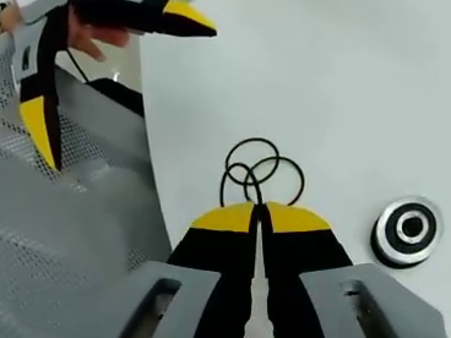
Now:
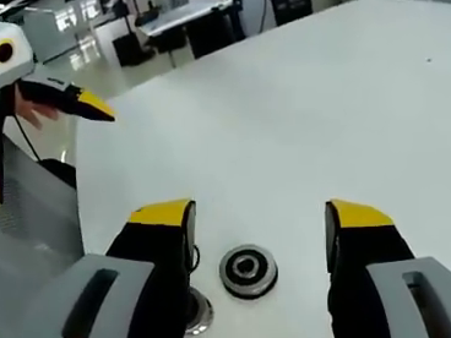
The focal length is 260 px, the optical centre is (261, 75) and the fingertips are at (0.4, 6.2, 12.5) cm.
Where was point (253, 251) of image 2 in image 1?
[422, 206]
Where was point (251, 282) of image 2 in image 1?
[417, 246]
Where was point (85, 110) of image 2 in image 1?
[172, 26]
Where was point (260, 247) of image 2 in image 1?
[427, 203]
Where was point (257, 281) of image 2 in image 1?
[425, 245]
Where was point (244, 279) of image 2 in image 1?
[410, 245]
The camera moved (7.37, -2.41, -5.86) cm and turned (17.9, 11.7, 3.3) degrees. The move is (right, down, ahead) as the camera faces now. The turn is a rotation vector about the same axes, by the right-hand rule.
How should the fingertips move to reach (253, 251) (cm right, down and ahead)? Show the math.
Match in image 1: (422, 206)
Lens distortion: too large to triangulate
Depth by eye ≈ 15.9 cm
Right of the camera ≈ -0.6 cm
Down from the camera ≈ 12.9 cm
From the fingertips = (right, down, depth) - fingertips = (-0.6, 12.9, 15.9) - (0.4, 6.2, 12.5) = (-1.0, 6.7, 3.4) cm
Between the fingers? no
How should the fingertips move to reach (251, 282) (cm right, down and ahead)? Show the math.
Match in image 1: (417, 246)
Lens distortion: too large to triangulate
Depth by eye ≈ 13.7 cm
Right of the camera ≈ -0.6 cm
Down from the camera ≈ 14.2 cm
From the fingertips = (right, down, depth) - fingertips = (-0.6, 14.2, 13.7) - (0.4, 6.2, 12.5) = (-1.0, 8.0, 1.2) cm
Between the fingers? no
